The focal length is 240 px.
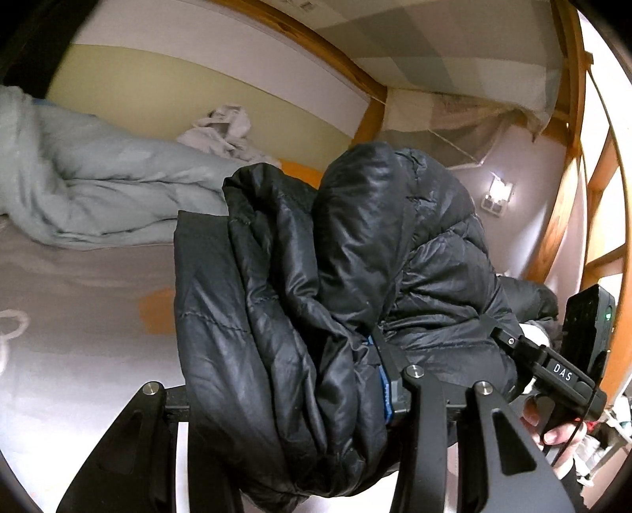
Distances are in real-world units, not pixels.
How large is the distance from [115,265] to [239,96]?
0.786 m

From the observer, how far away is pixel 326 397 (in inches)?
2.73

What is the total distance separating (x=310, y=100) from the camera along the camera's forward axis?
93.3cm

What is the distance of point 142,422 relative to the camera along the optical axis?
0.045 meters

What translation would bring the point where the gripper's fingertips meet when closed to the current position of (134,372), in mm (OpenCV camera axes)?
(-224, 101, 87)

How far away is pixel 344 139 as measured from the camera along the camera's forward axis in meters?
1.150

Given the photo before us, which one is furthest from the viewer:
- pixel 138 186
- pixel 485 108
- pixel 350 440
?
pixel 485 108

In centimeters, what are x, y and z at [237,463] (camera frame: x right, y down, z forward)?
(-2.3, 6.0, 5.1)

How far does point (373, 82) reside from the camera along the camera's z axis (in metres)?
0.962

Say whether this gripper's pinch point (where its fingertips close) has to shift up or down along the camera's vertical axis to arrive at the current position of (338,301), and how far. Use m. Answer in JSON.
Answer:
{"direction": "up", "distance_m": 0.020}

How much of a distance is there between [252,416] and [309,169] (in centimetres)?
100.7

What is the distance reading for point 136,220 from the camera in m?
0.447

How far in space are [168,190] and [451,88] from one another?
3.473 ft

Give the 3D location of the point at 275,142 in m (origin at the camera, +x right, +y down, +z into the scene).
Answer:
(-0.171, -0.529, 0.960)

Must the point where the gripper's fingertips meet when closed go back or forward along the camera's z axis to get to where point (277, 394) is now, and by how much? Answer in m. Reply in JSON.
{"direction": "back", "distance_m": 0.062}

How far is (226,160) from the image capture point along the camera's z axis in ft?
1.880

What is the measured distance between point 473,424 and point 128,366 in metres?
0.341

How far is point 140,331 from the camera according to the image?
0.279 metres

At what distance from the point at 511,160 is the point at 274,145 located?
3.243ft

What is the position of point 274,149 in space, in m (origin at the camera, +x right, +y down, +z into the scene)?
(-0.176, -0.501, 0.972)

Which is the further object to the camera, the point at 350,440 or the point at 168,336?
the point at 168,336

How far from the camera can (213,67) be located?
0.636 m

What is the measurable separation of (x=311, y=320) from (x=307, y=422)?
3.6 centimetres

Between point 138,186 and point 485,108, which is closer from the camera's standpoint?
point 138,186

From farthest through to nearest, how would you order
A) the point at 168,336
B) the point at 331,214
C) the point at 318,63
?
the point at 318,63 → the point at 168,336 → the point at 331,214

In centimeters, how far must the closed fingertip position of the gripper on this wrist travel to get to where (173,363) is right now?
25.4

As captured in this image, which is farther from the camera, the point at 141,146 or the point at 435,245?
the point at 141,146
